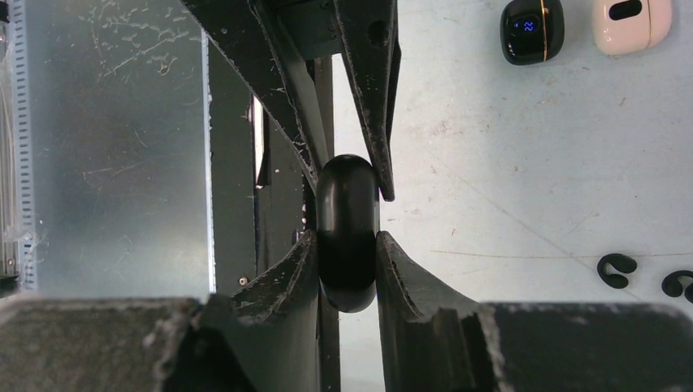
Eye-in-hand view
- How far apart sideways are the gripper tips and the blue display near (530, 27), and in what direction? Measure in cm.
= 14 to the right
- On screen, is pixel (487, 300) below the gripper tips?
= yep
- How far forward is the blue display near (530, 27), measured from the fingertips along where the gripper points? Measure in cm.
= 19
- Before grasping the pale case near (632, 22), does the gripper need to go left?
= nope
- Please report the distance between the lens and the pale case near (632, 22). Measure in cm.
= 25
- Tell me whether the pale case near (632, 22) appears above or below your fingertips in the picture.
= above
